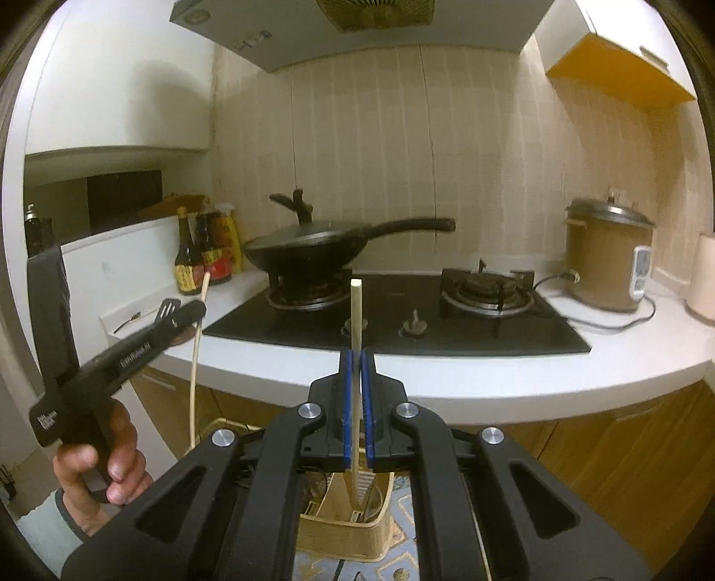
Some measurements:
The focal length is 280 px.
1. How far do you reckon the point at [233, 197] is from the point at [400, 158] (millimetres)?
Approximately 625 mm.
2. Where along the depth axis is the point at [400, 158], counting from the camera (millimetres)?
Approximately 762 mm.
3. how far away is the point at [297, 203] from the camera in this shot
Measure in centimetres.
Approximately 53.1 cm.
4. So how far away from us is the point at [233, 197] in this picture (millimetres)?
Approximately 928 mm.
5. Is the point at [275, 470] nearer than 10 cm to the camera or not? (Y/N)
Y.
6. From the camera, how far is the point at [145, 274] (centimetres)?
Approximately 64.8 cm.
